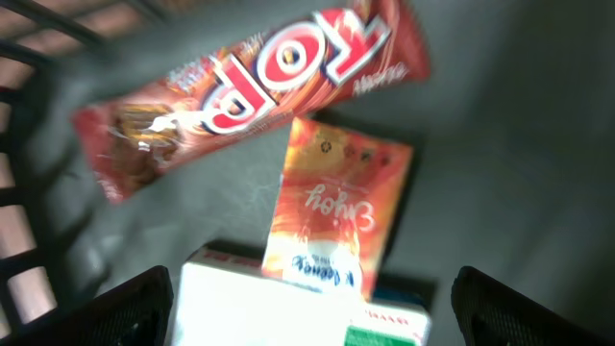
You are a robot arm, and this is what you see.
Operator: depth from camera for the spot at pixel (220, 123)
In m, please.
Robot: Around 0.141 m.
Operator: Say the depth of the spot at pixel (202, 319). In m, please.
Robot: Looks like 0.156 m.
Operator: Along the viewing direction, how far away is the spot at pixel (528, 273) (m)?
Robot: The camera is 0.155 m from the spot at pixel (528, 273).
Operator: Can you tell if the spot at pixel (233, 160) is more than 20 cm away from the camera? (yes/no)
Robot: No
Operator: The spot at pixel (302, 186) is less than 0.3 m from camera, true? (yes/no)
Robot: Yes
